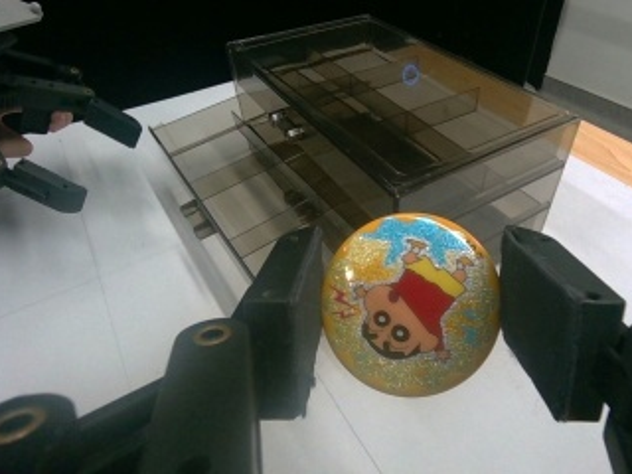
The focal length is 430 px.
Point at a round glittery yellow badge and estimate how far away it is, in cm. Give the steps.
Position in the image: (411, 289)
Endpoints: (322, 305), (498, 305)
Size in the image = 498 - 322 = 176 px
Physical size ~ 3.7 cm
Depth = focal length * physical size / size in the image = 430 * 3.7 / 176 = 9.0 cm
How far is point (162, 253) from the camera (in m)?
0.315
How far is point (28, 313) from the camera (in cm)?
27.8
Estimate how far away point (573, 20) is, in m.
1.643
